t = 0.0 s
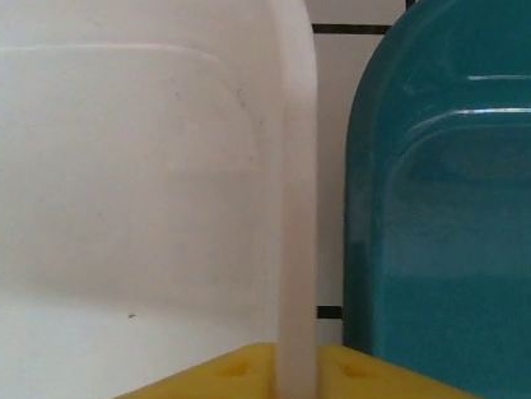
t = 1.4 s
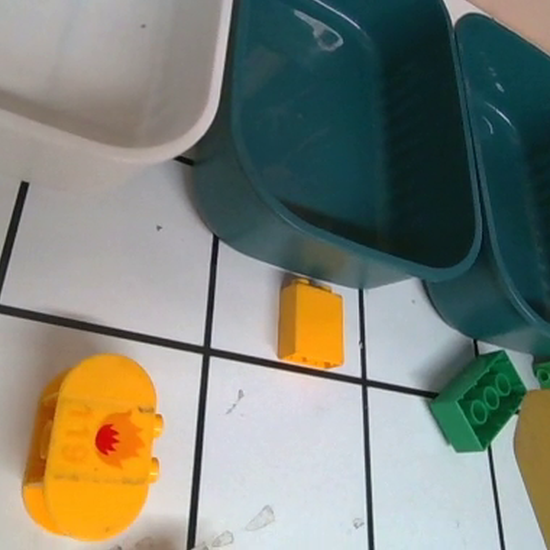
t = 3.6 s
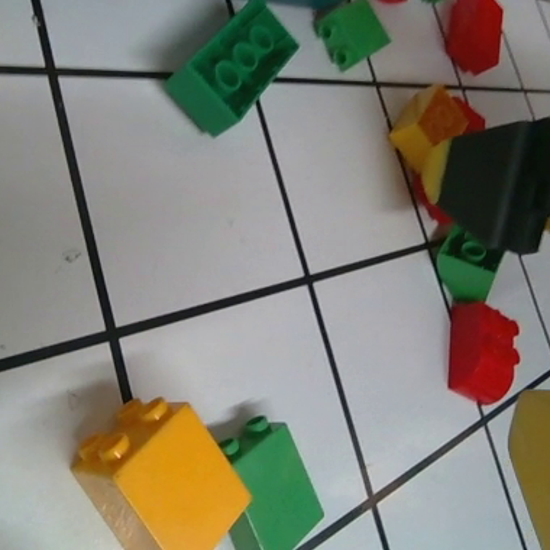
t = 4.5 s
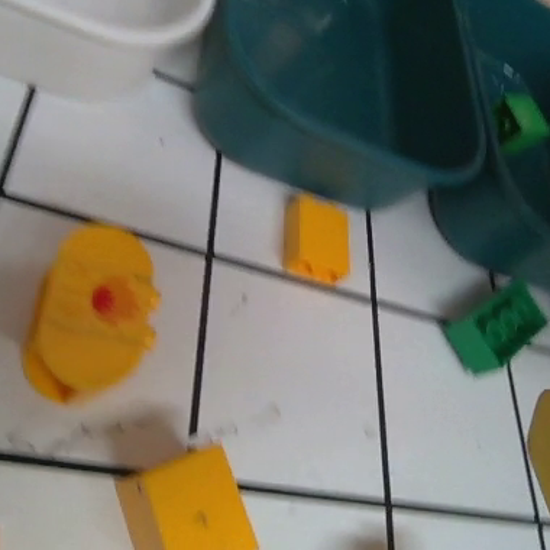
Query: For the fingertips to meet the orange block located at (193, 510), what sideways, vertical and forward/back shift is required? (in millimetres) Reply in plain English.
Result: 18 millimetres left, 102 millimetres down and 57 millimetres forward, gripper frame.
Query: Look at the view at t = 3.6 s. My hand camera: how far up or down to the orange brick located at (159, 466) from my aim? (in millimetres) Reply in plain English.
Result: Approximately 67 millimetres down.
